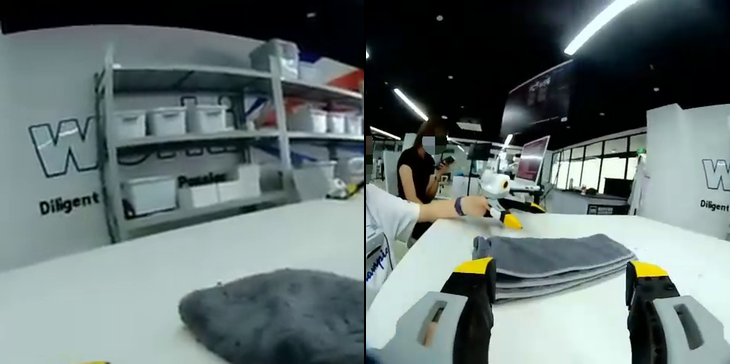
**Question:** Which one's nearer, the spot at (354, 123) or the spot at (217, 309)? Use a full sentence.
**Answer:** When the spot at (354, 123) and the spot at (217, 309) are compared by distance to the camera, the closer is the spot at (217, 309).

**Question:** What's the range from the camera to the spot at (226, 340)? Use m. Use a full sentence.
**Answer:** The distance from the camera to the spot at (226, 340) is 0.22 m.

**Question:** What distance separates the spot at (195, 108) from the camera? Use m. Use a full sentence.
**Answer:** From the viewpoint of this photo, the spot at (195, 108) is 2.42 m away.

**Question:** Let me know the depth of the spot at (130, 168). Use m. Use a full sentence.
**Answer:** Measured from the camera, the spot at (130, 168) is 2.70 m away.

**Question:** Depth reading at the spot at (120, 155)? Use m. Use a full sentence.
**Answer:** The photo places the spot at (120, 155) at a depth of 2.66 m.

